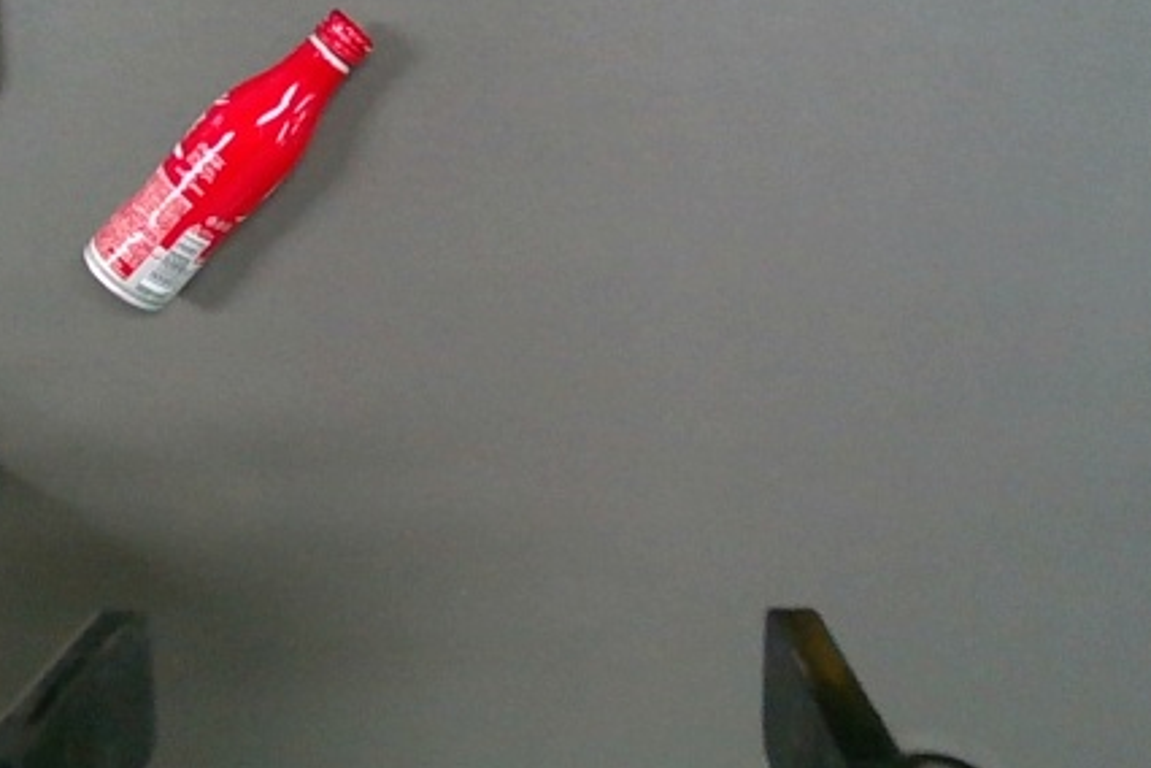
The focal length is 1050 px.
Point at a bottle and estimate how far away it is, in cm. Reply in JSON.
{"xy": [249, 136], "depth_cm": 51.8}
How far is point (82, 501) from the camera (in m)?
0.609
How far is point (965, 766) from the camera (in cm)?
9.6
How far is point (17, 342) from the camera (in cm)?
59.6
